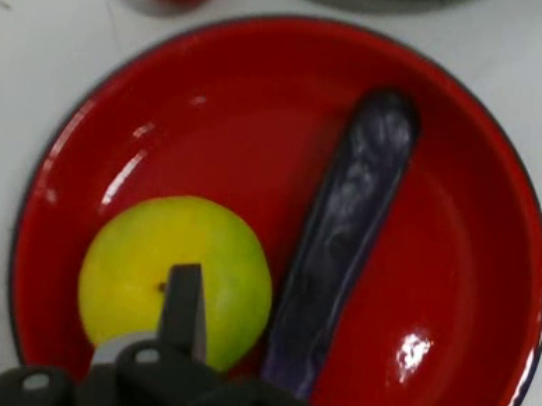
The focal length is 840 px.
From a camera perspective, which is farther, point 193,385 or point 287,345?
point 287,345

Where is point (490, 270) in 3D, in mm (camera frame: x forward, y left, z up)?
(395, -101, -31)

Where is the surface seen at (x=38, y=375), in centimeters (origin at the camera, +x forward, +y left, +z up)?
(12.9, 3.5, -2.6)

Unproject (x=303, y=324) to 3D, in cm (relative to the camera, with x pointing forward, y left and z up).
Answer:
(37.3, -1.4, -5.3)

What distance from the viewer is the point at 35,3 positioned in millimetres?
455

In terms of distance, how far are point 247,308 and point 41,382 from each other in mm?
225

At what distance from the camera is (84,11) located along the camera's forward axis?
453 millimetres

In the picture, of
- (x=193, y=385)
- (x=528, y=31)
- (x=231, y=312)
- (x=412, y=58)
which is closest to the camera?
(x=193, y=385)

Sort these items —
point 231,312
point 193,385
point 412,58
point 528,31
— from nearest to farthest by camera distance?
point 193,385 → point 231,312 → point 412,58 → point 528,31

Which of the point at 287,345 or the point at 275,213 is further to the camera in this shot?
the point at 275,213

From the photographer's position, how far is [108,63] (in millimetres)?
445

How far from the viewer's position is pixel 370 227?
381mm

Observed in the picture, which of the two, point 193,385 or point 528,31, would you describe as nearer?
point 193,385

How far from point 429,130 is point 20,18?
0.23 m

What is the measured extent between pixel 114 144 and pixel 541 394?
23.5cm

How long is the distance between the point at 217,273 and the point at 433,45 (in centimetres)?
18.1

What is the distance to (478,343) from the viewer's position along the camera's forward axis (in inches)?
15.37

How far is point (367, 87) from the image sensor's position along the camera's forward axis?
419 mm

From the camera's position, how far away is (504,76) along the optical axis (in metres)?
0.43

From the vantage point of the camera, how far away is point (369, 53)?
407 millimetres

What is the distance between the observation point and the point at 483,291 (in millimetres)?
396

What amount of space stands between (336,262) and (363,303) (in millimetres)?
37

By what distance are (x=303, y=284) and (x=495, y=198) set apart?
98mm
